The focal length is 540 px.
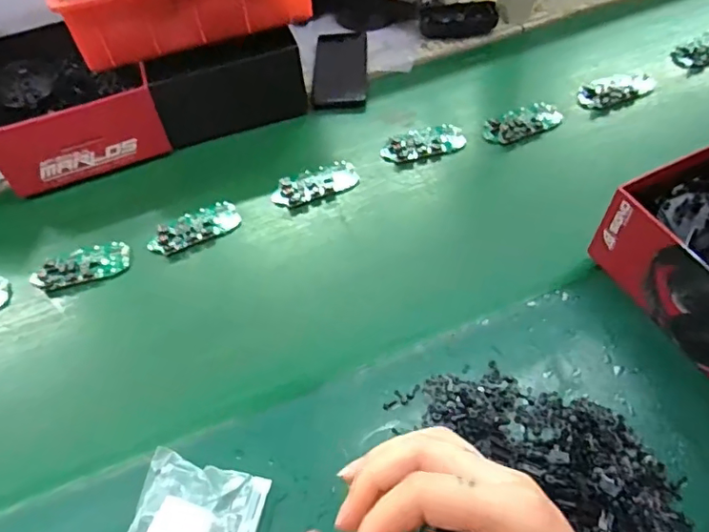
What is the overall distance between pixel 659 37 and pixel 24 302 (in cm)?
87.7

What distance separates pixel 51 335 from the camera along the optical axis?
1.732 feet

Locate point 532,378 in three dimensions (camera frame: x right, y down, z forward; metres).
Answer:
(0.149, 0.095, 0.455)

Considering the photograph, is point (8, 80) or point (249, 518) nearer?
point (249, 518)

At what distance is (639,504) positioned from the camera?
38.7cm

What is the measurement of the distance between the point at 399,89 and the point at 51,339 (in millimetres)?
520

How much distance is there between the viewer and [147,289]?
0.552 meters

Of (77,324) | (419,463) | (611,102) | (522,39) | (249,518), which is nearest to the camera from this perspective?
(419,463)

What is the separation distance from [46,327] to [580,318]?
515mm

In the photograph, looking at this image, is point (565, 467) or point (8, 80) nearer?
point (565, 467)

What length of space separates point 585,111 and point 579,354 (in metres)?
0.360

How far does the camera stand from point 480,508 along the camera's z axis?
214 mm

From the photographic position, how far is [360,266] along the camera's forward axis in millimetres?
561

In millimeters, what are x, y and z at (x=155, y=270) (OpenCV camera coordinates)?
(-210, 4, 562)

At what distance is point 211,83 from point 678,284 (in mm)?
526

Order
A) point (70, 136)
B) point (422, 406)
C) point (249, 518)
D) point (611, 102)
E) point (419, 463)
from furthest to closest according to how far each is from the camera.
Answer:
1. point (611, 102)
2. point (70, 136)
3. point (422, 406)
4. point (249, 518)
5. point (419, 463)

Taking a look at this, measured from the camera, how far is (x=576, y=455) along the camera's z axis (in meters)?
0.406

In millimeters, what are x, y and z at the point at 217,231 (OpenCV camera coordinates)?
(-150, -38, 584)

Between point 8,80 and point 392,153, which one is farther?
point 8,80

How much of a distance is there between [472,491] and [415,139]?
492 mm

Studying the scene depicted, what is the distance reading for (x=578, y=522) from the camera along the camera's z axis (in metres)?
0.380

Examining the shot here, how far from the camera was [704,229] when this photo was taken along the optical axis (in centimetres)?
47.8

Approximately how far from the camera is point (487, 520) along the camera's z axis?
0.213 m
